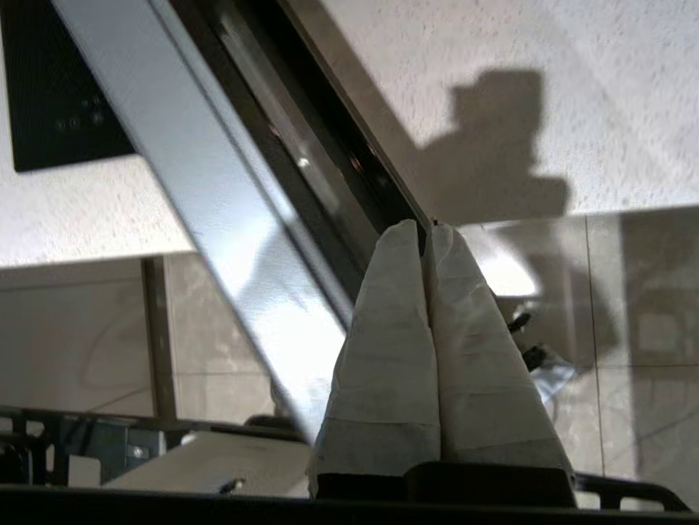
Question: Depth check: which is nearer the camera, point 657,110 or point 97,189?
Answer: Point 657,110, it seems.

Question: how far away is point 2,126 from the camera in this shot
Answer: Around 52.2 centimetres.

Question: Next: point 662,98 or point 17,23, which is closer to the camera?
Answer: Point 662,98 is closest.

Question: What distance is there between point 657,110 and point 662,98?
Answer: Best guess: 0.9 centimetres.

